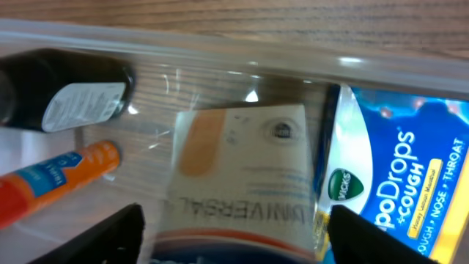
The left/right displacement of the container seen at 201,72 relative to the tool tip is 2.4cm left.
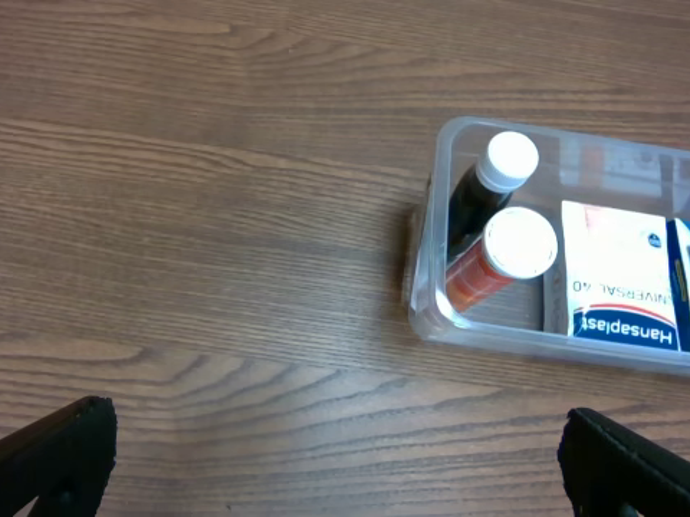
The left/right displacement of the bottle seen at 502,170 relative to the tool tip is 9.1cm right.
